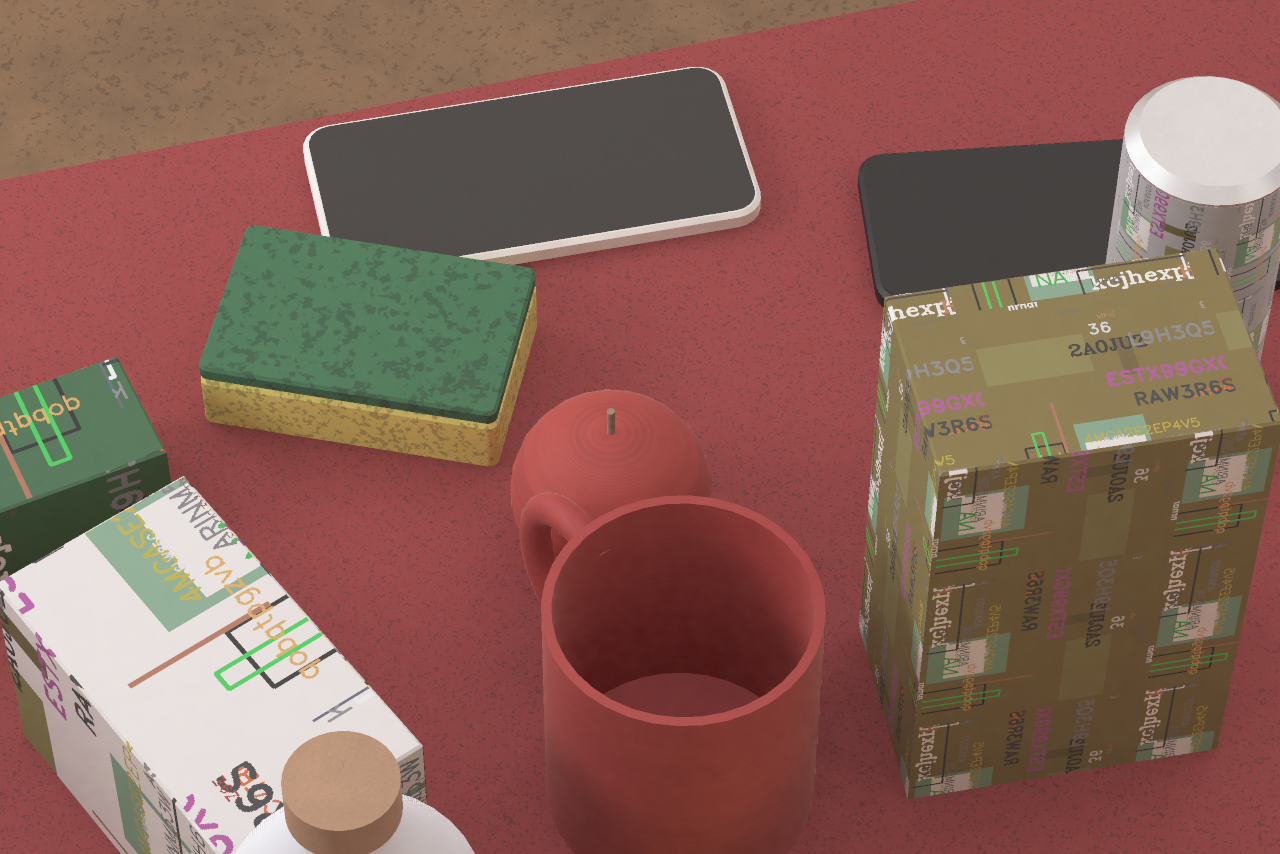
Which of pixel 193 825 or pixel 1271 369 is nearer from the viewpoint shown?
pixel 193 825

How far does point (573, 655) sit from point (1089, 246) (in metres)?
0.26

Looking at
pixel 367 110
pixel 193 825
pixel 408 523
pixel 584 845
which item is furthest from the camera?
pixel 367 110

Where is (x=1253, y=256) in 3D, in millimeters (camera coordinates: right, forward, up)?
(186, 1219, 52)

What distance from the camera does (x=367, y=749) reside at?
101.2 cm

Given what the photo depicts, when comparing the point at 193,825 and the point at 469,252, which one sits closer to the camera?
the point at 193,825

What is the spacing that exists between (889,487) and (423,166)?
0.27 metres

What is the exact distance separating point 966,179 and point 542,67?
1.37 meters

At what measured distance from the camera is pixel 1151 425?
3.621 feet

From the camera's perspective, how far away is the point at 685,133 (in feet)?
4.52

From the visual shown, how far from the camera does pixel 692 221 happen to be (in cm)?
135.5

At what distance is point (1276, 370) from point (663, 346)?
202 millimetres

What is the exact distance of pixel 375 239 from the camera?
1.35 m

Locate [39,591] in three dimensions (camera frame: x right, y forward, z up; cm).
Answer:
(-17.5, 116.9, -4.8)

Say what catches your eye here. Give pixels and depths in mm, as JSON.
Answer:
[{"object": "mug", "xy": [676, 649], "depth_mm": 1233}, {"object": "phone", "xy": [540, 170], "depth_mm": 1368}]

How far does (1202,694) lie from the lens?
3.950ft

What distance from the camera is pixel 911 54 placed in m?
1.41

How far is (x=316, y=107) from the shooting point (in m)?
2.69
